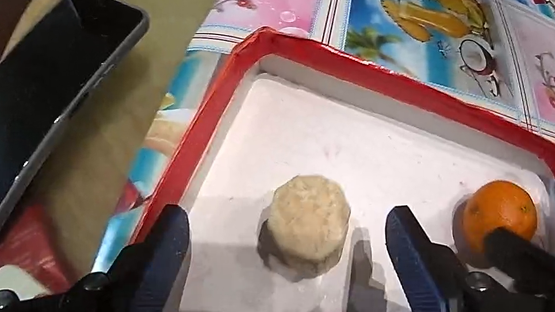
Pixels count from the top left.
Is pulling the phone to the left in the photo a way to move it away from the pale peeled fruit at [305, 227]? yes
Compared with the spot now at the image centre, does the phone slip out of the picture earlier or later when the camera turns left? later
